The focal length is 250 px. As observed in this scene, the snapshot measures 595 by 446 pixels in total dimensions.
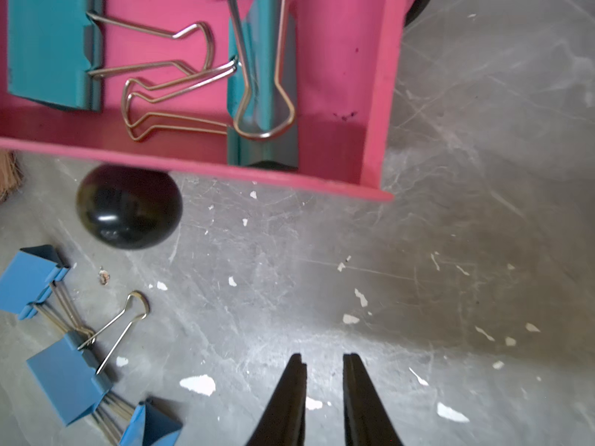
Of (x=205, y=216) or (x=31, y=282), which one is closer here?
(x=205, y=216)

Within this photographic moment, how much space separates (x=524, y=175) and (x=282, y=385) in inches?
6.14

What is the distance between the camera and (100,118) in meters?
0.124

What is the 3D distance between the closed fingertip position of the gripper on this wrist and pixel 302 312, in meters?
0.064

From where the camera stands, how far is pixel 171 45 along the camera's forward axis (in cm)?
10.9

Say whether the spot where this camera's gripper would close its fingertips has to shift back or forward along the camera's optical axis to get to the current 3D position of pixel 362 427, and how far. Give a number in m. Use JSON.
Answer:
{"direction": "back", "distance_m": 0.034}

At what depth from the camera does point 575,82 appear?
123 mm

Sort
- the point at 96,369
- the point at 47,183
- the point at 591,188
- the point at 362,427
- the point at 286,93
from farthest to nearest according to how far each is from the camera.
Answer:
the point at 47,183
the point at 96,369
the point at 591,188
the point at 286,93
the point at 362,427

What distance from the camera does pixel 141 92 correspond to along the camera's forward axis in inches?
4.55

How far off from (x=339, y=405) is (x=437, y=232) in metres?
0.112

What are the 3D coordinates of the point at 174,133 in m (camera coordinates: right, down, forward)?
(-0.052, -0.035, 0.112)

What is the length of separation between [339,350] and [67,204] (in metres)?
0.234

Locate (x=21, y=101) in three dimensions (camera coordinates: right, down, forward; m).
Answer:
(-0.130, -0.054, 0.132)

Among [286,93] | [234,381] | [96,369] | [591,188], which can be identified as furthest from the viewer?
[96,369]

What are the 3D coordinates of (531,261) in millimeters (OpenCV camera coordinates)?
(127, 19, 124)

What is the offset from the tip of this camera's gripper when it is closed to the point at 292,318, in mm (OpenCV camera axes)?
(-11, 5, 65)

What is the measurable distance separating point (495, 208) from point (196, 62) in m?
0.162

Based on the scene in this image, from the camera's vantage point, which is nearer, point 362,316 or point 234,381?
point 362,316

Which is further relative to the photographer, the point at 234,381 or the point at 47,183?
the point at 47,183

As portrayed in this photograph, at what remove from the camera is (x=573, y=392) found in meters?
0.116

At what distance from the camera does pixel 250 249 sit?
17.0 centimetres

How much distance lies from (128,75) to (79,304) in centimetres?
17.6

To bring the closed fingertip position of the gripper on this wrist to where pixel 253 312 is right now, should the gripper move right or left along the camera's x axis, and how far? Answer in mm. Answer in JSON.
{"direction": "left", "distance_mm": 37}

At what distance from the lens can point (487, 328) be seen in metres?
0.128

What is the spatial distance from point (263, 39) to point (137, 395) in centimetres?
22.4

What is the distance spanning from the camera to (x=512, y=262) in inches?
4.99

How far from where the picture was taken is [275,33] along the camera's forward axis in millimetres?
80
